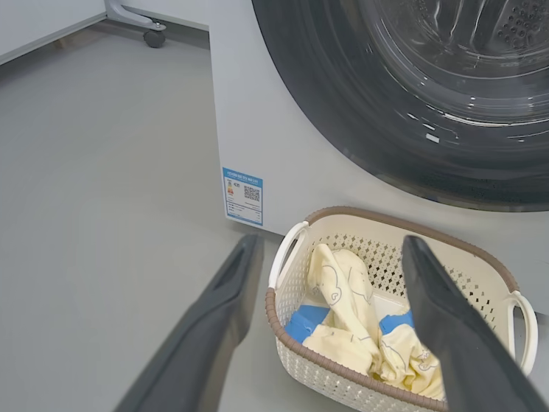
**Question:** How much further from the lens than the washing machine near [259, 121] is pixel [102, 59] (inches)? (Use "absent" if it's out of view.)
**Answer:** approx. 24.9 inches

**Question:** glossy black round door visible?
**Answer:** yes

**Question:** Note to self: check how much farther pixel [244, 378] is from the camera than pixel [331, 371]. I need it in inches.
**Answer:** approx. 5.1 inches

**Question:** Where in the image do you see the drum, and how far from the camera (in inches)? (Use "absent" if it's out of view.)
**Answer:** [527, 21], 12.4 inches

